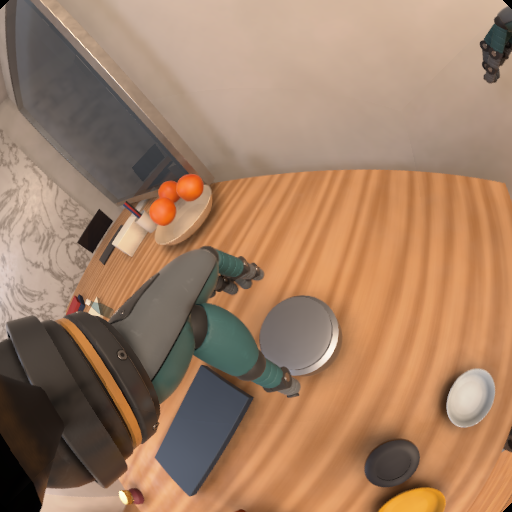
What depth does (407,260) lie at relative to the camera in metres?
0.29

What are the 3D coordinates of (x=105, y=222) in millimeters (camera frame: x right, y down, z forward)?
(-985, -219, 1151)

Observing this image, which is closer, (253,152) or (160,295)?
(160,295)

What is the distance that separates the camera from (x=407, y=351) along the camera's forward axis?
22.7cm

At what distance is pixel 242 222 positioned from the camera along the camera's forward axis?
56.3 cm

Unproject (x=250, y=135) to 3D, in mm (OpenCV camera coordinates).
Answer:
(-18, -403, 640)

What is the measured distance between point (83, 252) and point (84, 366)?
8.875ft

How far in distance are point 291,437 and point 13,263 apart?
2.83 meters

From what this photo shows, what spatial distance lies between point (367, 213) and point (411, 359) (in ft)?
0.93

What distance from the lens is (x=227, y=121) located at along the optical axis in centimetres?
61.7

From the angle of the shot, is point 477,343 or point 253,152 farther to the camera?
point 253,152

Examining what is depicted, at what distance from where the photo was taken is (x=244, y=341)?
0.10 metres

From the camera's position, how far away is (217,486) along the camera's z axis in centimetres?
21.6

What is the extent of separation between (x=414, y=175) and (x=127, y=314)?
53.9 cm

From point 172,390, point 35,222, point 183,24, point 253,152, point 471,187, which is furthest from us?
point 35,222

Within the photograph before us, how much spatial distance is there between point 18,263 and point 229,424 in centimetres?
270.4

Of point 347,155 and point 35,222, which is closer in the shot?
point 347,155

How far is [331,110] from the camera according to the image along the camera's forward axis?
44.0 cm

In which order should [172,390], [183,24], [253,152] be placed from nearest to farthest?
[172,390], [183,24], [253,152]

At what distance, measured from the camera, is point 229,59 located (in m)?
0.40

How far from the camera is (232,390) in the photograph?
0.30 metres

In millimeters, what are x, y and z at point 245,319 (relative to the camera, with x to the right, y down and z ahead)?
(-20, 121, 396)

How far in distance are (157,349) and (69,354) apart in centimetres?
3.3
